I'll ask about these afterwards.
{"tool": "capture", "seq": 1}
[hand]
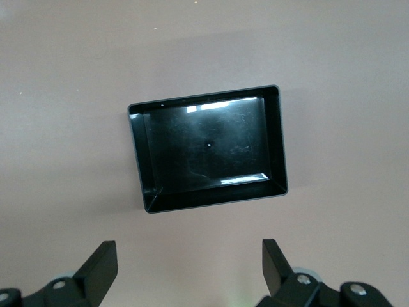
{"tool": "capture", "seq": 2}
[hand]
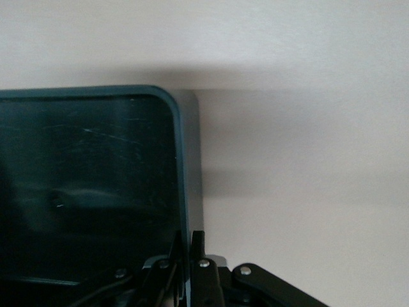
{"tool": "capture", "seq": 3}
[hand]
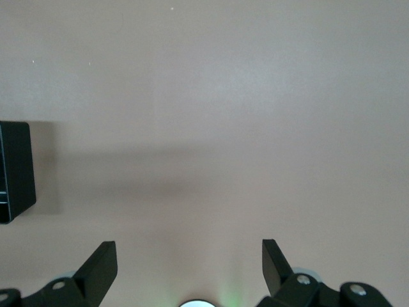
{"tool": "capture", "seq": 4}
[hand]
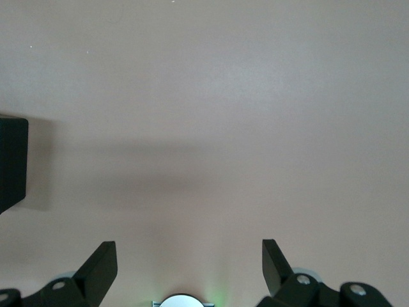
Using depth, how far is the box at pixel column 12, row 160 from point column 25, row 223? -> Approximately 21.0cm.
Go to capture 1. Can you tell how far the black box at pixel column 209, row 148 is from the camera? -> The depth is 61.9cm.
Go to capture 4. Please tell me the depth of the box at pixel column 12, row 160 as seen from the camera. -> It's 60.1cm away.
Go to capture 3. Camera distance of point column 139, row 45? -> About 60.0cm from the camera.
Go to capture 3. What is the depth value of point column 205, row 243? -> Estimated at 68.9cm.
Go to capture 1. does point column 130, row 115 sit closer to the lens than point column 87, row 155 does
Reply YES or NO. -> YES
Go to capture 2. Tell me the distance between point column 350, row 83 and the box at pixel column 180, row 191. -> They're about 17.9cm apart.
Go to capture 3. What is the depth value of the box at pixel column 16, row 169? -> About 58.0cm from the camera.
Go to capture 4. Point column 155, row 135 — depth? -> Its depth is about 64.1cm.
